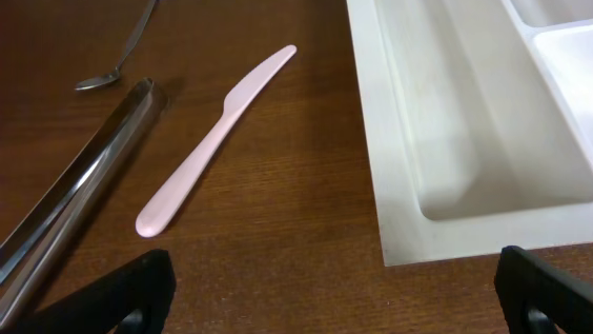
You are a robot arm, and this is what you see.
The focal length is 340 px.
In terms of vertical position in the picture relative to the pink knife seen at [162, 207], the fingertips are further down.
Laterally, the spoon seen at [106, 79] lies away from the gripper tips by 202 millimeters left.
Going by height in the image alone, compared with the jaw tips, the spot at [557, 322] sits lower.
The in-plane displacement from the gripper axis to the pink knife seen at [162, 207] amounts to 112 millimeters left and 59 millimeters down.
